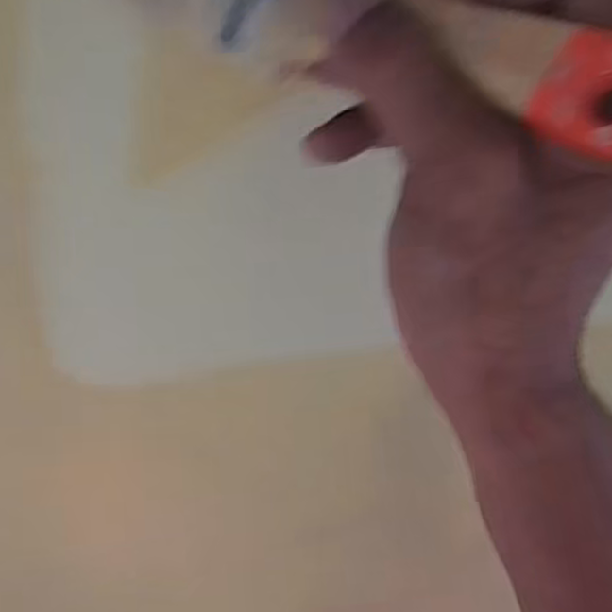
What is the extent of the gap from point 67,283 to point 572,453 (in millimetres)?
202

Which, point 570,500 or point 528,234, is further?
point 570,500

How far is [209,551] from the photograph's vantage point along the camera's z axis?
336 mm

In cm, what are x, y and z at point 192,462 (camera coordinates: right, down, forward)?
(-5.3, 7.3, 32.7)

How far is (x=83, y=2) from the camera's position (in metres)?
0.26

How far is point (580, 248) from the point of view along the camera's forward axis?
0.657ft

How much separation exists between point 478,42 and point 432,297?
0.218 feet

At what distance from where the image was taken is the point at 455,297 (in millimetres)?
206

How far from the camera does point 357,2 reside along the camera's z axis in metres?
0.21

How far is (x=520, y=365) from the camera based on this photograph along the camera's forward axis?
213 millimetres

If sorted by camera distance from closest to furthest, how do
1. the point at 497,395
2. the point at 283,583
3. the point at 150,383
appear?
1. the point at 497,395
2. the point at 150,383
3. the point at 283,583

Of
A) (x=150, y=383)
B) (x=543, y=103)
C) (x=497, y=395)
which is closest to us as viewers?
(x=543, y=103)

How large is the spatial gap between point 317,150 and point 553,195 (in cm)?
8.1

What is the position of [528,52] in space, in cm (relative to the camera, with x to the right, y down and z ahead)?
(5.5, -6.2, 19.5)

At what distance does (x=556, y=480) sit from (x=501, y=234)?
0.281ft

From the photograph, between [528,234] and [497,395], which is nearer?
[528,234]

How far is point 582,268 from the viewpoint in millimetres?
204

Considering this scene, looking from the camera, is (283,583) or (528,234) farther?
(283,583)

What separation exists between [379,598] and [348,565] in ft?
0.09

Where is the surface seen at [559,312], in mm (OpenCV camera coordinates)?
(69, 3, 208)

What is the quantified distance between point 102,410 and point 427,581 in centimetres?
18.3

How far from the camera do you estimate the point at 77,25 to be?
266 mm

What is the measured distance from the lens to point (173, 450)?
1.069ft
